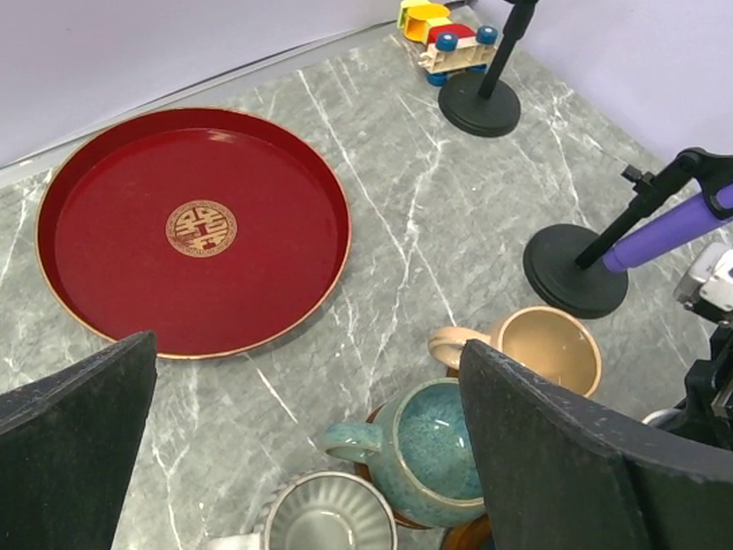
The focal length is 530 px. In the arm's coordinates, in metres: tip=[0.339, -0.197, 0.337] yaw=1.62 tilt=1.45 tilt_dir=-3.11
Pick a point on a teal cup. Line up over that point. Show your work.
Teal cup: at (415, 446)
Spot straight below the gripper: (273, 502)
Error right in the picture ≈ 0.117 m
Error up in the picture ≈ 0.060 m
Picture right, in the arm's axes = (cos(yaw), sin(yaw)) = (cos(1.62), sin(1.62)) = (-0.049, 0.999)
Picture up, in the arm's axes = (-sin(yaw), cos(yaw)) = (-0.999, -0.049)
Move = error right × picture right + error up × picture up = 0.117 × (-0.049, 0.999) + 0.060 × (-0.999, -0.049) = (-0.066, 0.114) m
Target = tip + move = (0.339, -0.197) + (-0.066, 0.114) = (0.273, -0.083) m
Length of the move = √((-0.066)² + 0.114²) = 0.132 m
Already lined up (within 0.02 m)? 0.132 ≥ 0.02, so no
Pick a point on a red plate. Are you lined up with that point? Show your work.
Red plate: at (193, 227)
Spot straight below the gripper: (273, 502)
Error right in the picture ≈ -0.097 m
Error up in the picture ≈ 0.274 m
Picture right, in the arm's axes = (cos(yaw), sin(yaw)) = (cos(1.62), sin(1.62)) = (-0.049, 0.999)
Picture up, in the arm's axes = (-sin(yaw), cos(yaw)) = (-0.999, -0.049)
Move = error right × picture right + error up × picture up = -0.097 × (-0.049, 0.999) + 0.274 × (-0.999, -0.049) = (-0.269, -0.110) m
Target = tip + move = (0.339, -0.197) + (-0.269, -0.110) = (0.070, -0.307) m
Length of the move = √((-0.269)² + (-0.110)²) = 0.291 m
Lined up (within 0.02 m)? 0.291 ≥ 0.02, so no
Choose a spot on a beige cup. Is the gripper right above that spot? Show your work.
Beige cup: at (543, 339)
Spot straight below the gripper: (273, 502)
Error right in the picture ≈ 0.230 m
Error up in the picture ≈ 0.148 m
Picture right, in the arm's axes = (cos(yaw), sin(yaw)) = (cos(1.62), sin(1.62)) = (-0.049, 0.999)
Picture up, in the arm's axes = (-sin(yaw), cos(yaw)) = (-0.999, -0.049)
Move = error right × picture right + error up × picture up = 0.230 × (-0.049, 0.999) + 0.148 × (-0.999, -0.049) = (-0.159, 0.223) m
Target = tip + move = (0.339, -0.197) + (-0.159, 0.223) = (0.180, 0.026) m
Length of the move = √((-0.159)² + 0.223²) = 0.274 m
Lined up (within 0.02 m)? 0.274 ≥ 0.02, so no
